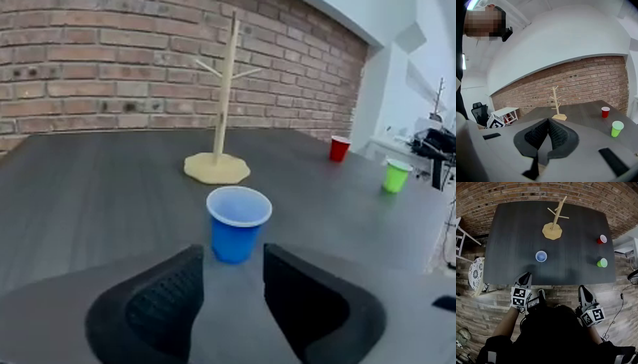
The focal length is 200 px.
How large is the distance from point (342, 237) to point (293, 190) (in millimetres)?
155

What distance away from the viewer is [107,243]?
0.249m

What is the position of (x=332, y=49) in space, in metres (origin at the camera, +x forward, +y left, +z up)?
(0.965, -0.653, 0.804)

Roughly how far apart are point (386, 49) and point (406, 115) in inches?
67.07

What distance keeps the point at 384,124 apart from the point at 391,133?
0.310 feet

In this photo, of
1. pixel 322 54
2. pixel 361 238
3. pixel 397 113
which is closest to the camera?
pixel 361 238

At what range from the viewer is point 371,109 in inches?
48.54

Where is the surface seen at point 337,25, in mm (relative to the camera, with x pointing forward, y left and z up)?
(894, -689, 959)

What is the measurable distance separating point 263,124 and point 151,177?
28.51 inches

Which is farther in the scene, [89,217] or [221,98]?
[221,98]

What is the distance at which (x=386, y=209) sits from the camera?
15.50 inches

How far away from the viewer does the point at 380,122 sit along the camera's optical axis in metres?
1.246

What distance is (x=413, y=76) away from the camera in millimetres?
1616

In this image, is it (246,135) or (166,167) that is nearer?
(166,167)

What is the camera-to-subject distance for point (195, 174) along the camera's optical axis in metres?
0.437

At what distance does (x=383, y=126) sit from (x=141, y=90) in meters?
1.716

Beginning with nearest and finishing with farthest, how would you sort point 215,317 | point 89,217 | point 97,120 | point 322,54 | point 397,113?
point 215,317
point 89,217
point 97,120
point 322,54
point 397,113

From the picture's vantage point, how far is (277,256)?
3.49 inches

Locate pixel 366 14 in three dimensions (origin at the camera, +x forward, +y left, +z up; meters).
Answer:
(0.784, -0.852, 0.993)

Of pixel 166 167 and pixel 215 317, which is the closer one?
pixel 215 317

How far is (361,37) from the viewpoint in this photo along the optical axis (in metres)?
0.967

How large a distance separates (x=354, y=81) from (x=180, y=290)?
65.51 inches

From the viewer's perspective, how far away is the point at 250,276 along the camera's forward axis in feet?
0.784
